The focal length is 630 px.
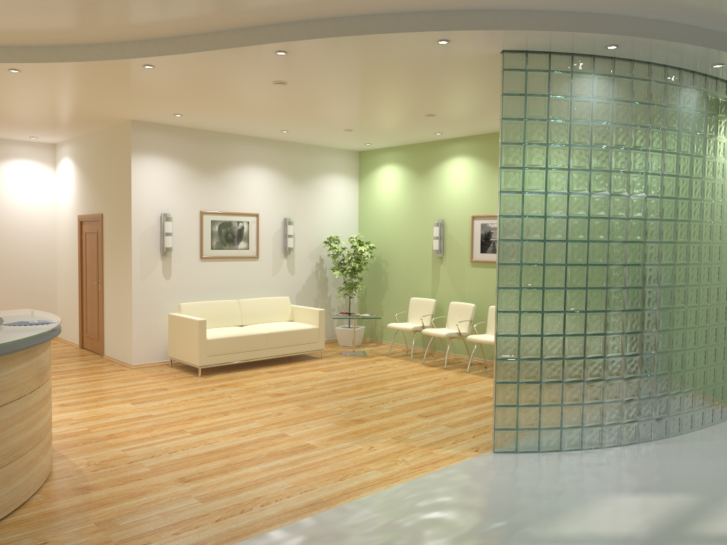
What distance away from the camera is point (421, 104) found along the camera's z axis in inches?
285

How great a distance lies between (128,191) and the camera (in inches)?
335

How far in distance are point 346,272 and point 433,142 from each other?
2.52 meters

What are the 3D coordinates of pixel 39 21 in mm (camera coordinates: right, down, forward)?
(-2592, -2007, 5035)

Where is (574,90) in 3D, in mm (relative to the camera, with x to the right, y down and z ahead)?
(1754, -1512, 5229)

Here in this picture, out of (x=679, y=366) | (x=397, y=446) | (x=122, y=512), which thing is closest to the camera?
(x=122, y=512)

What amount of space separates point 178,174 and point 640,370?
644cm

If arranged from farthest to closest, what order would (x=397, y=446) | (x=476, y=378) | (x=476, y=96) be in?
(x=476, y=378)
(x=476, y=96)
(x=397, y=446)

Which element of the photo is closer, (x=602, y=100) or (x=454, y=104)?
(x=602, y=100)

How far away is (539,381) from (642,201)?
5.94 ft

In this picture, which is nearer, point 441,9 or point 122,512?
point 122,512

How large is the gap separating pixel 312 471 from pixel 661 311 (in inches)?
133

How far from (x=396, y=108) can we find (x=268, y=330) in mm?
3526

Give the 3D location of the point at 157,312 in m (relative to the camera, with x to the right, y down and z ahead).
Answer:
(-2.87, 0.56, 8.76)

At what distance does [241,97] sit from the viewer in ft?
22.9

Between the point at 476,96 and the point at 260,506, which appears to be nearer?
the point at 260,506

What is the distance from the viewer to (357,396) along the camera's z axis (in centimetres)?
720

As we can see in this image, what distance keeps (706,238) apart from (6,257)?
10084 millimetres

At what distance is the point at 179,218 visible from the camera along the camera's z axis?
29.2 ft

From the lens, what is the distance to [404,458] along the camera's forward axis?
5.16 metres

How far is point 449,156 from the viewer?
9640 mm

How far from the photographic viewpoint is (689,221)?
579 centimetres

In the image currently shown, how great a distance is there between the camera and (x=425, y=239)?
33.0ft
